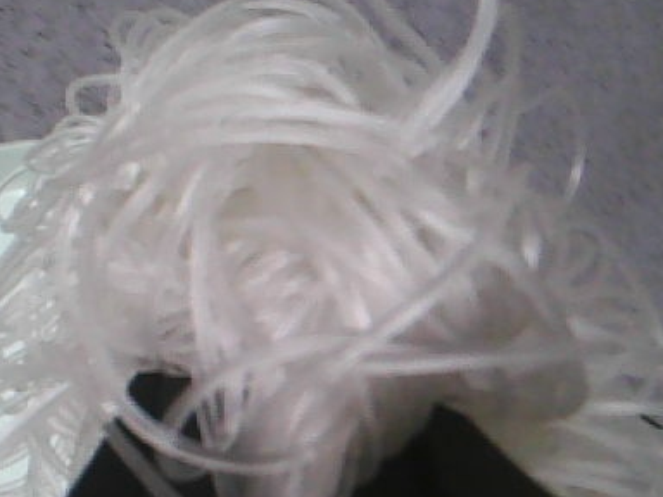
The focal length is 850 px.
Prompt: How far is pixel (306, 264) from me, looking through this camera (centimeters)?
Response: I'd estimate 11.0 centimeters.

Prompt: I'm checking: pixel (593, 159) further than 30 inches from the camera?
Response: No.

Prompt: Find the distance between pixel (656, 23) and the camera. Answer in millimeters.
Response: The camera is 448 millimeters from pixel (656, 23).

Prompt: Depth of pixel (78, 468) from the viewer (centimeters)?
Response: Around 17.3 centimeters.

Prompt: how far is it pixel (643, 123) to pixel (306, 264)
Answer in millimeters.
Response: They're about 345 millimeters apart.

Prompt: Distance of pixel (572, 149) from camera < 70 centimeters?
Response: Yes.

